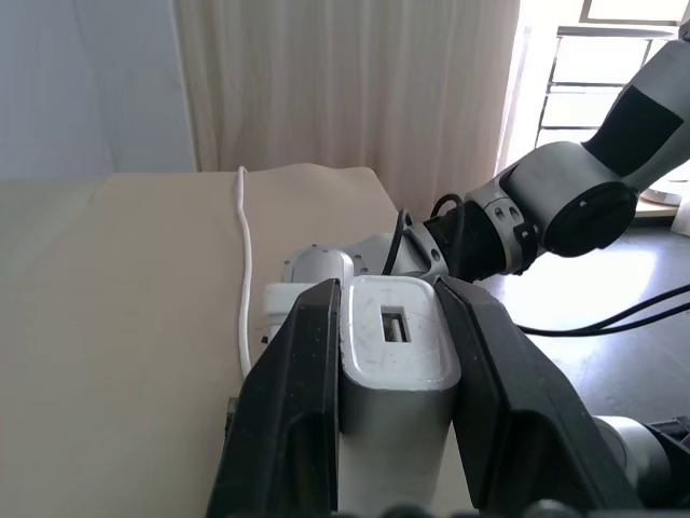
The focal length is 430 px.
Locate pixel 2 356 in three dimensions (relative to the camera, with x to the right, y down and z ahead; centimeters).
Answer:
(-25.3, 7.0, 30.9)

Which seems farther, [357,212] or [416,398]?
[357,212]

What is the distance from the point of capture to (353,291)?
0.090 m

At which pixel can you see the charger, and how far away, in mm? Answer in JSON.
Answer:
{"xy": [394, 351], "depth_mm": 76}

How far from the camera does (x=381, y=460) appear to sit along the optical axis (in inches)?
3.20

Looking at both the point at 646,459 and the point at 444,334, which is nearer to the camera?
the point at 444,334

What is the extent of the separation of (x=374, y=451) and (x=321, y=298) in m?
0.031

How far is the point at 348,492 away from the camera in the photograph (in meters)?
0.090

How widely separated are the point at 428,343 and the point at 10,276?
0.469 m

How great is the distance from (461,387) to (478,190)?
0.248m

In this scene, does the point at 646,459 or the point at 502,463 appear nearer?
the point at 502,463

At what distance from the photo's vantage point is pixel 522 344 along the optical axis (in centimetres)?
7.0

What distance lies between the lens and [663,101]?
253 mm

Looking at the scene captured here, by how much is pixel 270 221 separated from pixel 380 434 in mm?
454

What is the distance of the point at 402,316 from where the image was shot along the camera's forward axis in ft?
0.284

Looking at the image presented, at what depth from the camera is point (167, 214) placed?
0.529 meters

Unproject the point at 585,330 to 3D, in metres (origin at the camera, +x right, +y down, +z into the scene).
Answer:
(0.180, 0.052, 0.315)

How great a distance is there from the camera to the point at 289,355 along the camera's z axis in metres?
0.070
